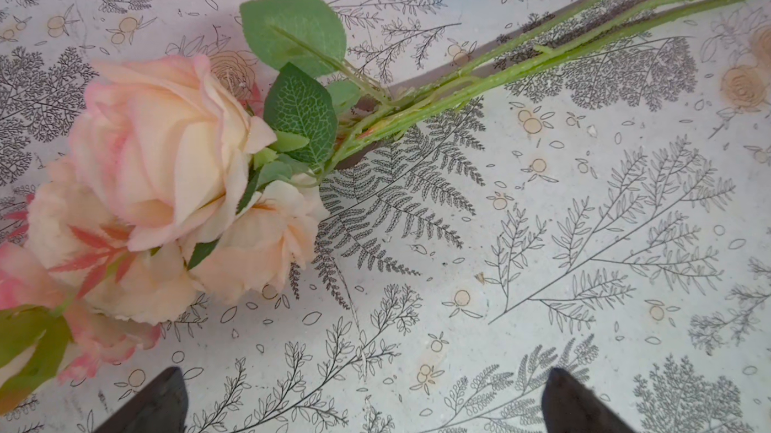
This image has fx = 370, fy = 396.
- With 12 o'clock as straight ahead, which is closer to the direction of the grey fern-printed table covering at <649, 222> for a viewer at the camera looking where it looks: 9 o'clock or 3 o'clock?
= 3 o'clock
- When adding a border on one side to centre the bouquet at <178, 206>, which side gets the border, left or right?
= left
- Measuring horizontal pixel position from the image's left edge, is the grey fern-printed table covering at <649, 222> farther from that edge than the bouquet at <178, 206>?
= yes
- To touch the grey fern-printed table covering at <649, 222>, would the camera have to travel farther than the bouquet at <178, 206> is from it?
= yes
- A shout from the camera bounces off each object. Which of the bouquet at <178, 206> or the grey fern-printed table covering at <649, 222> sends its echo back slower?
= the grey fern-printed table covering
